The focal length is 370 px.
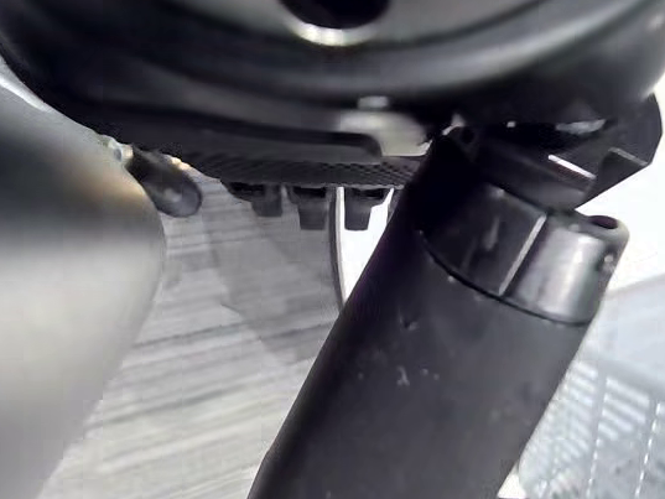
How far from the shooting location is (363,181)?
0.084 metres

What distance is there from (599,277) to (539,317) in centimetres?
1.3

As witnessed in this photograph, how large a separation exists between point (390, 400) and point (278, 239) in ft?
2.170

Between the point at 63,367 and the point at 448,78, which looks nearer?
the point at 448,78

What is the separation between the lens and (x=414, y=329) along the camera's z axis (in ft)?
0.205

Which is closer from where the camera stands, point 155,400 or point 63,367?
point 63,367

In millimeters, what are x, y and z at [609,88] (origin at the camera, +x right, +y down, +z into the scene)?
(36, -21, 47)

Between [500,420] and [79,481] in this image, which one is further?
[79,481]

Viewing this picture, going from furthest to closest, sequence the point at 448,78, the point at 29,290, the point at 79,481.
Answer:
the point at 79,481
the point at 29,290
the point at 448,78

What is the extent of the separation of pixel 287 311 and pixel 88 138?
2.004ft

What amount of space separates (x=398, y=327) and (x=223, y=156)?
46 millimetres

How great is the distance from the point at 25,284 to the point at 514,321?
11.1cm

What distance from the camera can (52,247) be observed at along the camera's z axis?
0.103 meters

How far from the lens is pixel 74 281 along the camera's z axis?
4.25 inches

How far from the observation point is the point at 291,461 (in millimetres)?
72

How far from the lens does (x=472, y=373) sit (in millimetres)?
60

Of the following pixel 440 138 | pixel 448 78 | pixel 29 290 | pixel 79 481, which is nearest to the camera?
pixel 448 78

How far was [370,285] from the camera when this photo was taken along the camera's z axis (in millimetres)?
71

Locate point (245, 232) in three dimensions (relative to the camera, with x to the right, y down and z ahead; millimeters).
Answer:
(-158, -30, 693)

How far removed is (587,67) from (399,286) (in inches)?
1.57

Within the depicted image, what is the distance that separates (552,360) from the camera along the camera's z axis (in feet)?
0.200

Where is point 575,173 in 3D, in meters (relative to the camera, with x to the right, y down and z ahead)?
(0.038, -0.012, 0.057)

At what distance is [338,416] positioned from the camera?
67 mm
